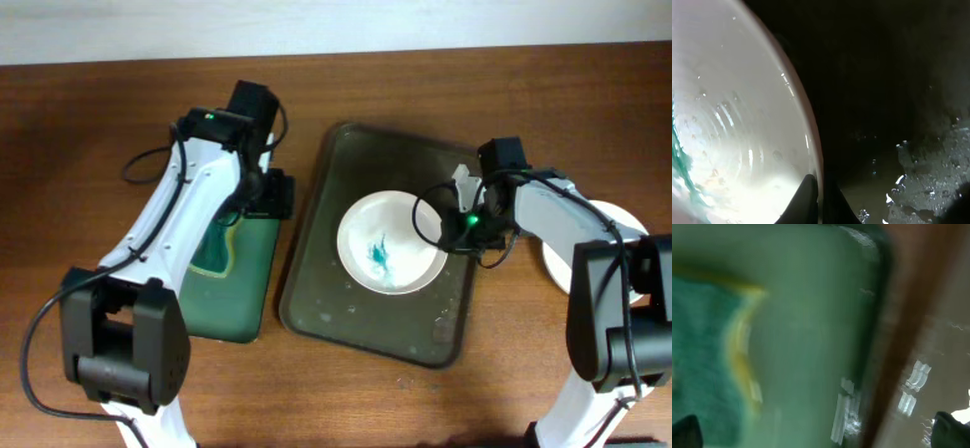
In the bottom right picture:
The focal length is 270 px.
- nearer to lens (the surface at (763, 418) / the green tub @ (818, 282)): the green tub @ (818, 282)
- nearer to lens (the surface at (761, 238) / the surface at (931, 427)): the surface at (761, 238)
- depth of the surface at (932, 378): 8.1 in
